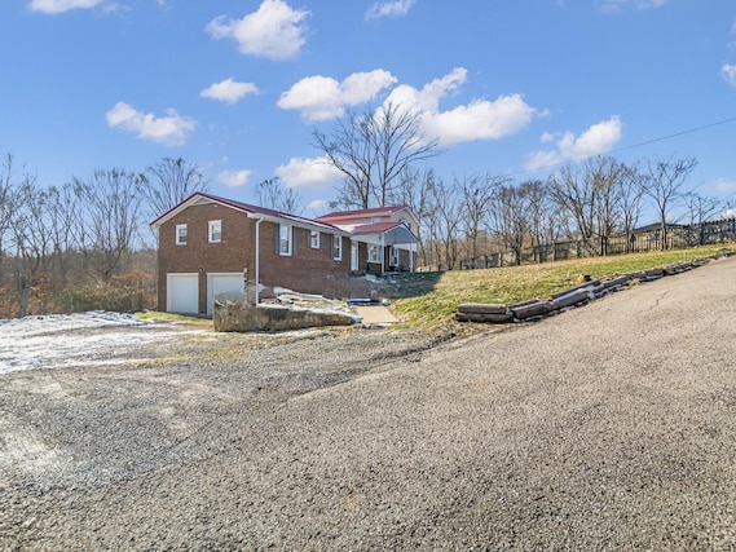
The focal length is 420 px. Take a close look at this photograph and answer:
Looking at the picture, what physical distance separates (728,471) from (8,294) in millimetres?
28651

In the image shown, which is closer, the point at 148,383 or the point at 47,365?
the point at 148,383

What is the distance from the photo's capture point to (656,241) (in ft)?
67.8

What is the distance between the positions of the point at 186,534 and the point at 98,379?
15.2 ft

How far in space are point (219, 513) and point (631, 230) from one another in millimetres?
34946

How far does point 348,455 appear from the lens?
10.5ft

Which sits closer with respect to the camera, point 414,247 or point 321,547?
point 321,547

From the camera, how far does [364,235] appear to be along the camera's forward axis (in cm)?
2373

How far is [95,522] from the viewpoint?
2532 millimetres

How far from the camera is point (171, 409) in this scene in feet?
14.9

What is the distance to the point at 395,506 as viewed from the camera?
2537 mm

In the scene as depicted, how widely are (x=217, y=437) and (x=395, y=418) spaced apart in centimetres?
159

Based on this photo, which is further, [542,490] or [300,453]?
[300,453]

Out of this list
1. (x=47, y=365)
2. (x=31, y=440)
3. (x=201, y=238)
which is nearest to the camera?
(x=31, y=440)

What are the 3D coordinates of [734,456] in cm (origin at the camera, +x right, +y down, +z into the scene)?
(237, 117, 274)

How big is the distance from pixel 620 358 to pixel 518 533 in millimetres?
3457

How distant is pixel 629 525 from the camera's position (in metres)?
2.23

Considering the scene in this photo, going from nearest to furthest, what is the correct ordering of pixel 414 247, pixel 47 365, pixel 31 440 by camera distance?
pixel 31 440 → pixel 47 365 → pixel 414 247

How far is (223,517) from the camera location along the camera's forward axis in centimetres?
252

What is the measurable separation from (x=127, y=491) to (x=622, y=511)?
10.3 ft

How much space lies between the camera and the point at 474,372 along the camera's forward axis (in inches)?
198

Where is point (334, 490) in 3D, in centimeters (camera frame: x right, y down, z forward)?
(-22, 141, 275)

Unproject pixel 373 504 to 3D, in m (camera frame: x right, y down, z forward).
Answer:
(0.03, 1.41, 2.57)
